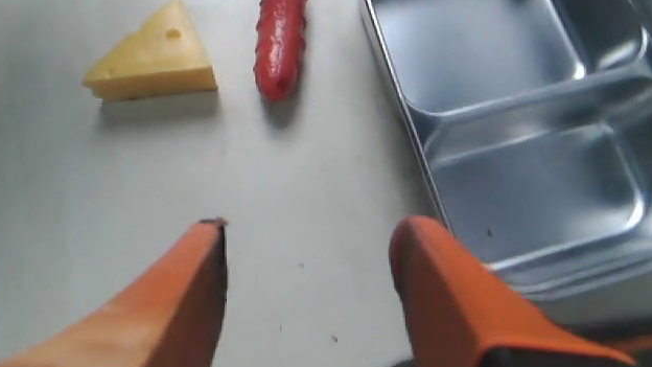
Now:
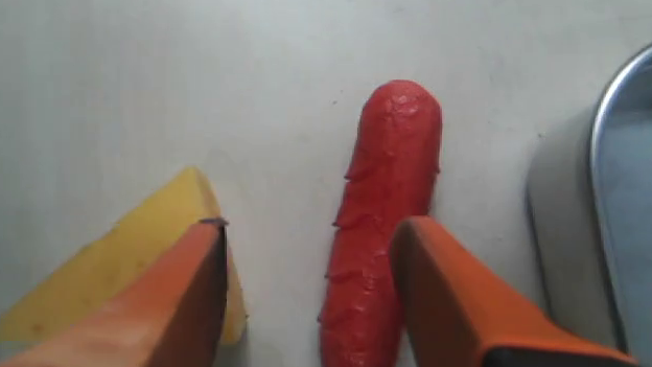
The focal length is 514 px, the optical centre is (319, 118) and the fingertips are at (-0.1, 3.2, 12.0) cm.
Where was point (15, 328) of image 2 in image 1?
[97, 72]
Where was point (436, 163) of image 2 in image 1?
out of view
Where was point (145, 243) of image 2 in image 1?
[162, 37]
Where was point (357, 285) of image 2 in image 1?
[269, 44]
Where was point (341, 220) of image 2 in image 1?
[259, 25]
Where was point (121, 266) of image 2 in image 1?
[151, 47]
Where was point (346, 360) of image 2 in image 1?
[266, 73]
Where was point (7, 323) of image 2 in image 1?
[94, 72]
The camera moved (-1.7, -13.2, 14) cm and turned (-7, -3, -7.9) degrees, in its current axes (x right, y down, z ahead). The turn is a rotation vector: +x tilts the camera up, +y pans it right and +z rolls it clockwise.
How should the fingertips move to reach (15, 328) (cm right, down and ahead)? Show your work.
Match in image 1: (97, 72)
Lens distortion: small
With the camera's turn undone = (97, 72) rotated by (7, 3, 7.9) degrees = (136, -19)
Disparity in y = -19 - 328 = -347 px
Pixels from centre = -19 - 118 = -137 px
Depth = (focal length * move down - pixels from centre * move ahead) / disparity = (514 * (-13.2) - (-137) * 14) / (-347) = (-6784.8 - (-1918)) / (-347) = -4866.8 / (-347) = 14.0 cm
Right of the camera = (x - centre x) * depth / focal length = (15 - 319) * 14.0 / 514 = -8.3 cm
Down from the camera = (y - centre y) * depth / focal length = (328 - 118) * 14.0 / 514 = 5.7 cm
From the fingertips = (right, down, depth) - fingertips = (-8.3, 5.7, 14.0) - (-0.1, 3.2, 12.0) = (-8.2, 2.5, 2.0) cm
Between the fingers? no
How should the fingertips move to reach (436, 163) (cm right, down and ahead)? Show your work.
Match in image 1: out of view, so can't triangulate
Depth by eye ≈ 16.4 cm
Right of the camera = (x - centre x) * depth / focal length = (436 - 319) * 16.4 / 514 = 3.7 cm
Down from the camera = (y - centre y) * depth / focal length = (163 - 118) * 16.4 / 514 = 1.4 cm
From the fingertips = (right, down, depth) - fingertips = (3.7, 1.4, 16.4) - (-0.1, 3.2, 12.0) = (3.8, -1.8, 4.4) cm
Between the fingers? no
